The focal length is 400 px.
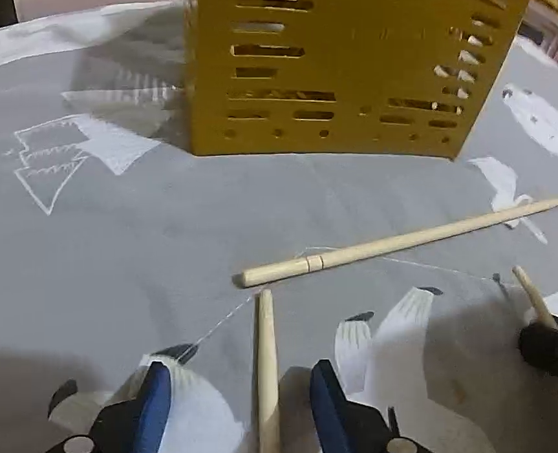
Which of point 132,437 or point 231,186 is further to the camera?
point 231,186

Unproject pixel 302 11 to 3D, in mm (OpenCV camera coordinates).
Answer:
(11, -82, 137)

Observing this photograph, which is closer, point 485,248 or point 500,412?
point 500,412

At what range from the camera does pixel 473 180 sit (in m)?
0.208

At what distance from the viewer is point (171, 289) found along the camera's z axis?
136mm

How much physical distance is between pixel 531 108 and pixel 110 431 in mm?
383

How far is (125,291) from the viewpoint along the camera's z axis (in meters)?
0.132

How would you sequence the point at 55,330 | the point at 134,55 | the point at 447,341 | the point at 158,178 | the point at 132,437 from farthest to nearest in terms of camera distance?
the point at 134,55
the point at 158,178
the point at 447,341
the point at 55,330
the point at 132,437

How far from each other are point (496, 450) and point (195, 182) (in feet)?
0.536

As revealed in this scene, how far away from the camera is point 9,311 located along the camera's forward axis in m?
0.117

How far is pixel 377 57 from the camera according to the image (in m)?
0.159

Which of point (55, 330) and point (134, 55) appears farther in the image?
point (134, 55)

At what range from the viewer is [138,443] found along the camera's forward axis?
7.6cm

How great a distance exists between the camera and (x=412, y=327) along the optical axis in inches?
5.63

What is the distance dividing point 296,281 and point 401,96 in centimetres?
10.3

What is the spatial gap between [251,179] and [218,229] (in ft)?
0.106

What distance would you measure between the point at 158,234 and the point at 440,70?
0.493 feet

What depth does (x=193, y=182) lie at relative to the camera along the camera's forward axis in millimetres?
168

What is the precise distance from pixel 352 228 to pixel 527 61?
16.15 inches

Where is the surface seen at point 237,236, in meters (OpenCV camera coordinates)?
(-0.016, 0.004, 0.155)

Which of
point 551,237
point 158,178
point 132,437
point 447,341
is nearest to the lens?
point 132,437

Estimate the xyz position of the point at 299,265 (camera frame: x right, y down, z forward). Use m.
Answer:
(0.007, 0.014, 0.148)

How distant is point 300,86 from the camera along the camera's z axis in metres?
0.165
